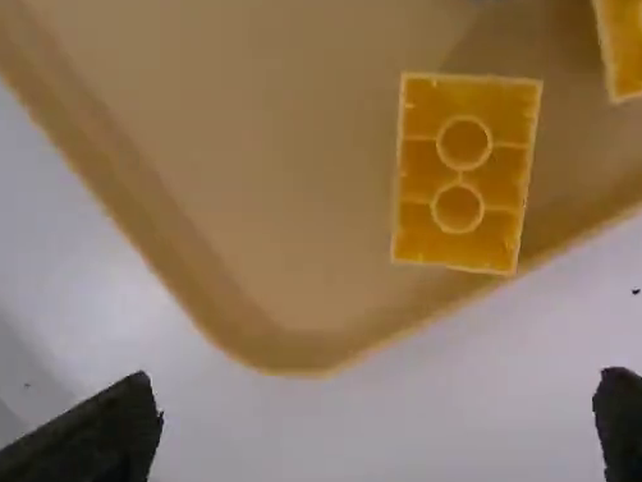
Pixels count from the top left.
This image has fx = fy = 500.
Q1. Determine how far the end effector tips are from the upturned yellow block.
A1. approx. 5.9 cm

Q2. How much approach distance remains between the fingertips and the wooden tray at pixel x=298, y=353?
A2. approx. 6.3 cm

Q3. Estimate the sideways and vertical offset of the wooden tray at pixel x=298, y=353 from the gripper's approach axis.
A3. 2.7 cm left, 4.5 cm down

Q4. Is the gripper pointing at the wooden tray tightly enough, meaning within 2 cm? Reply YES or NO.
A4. NO

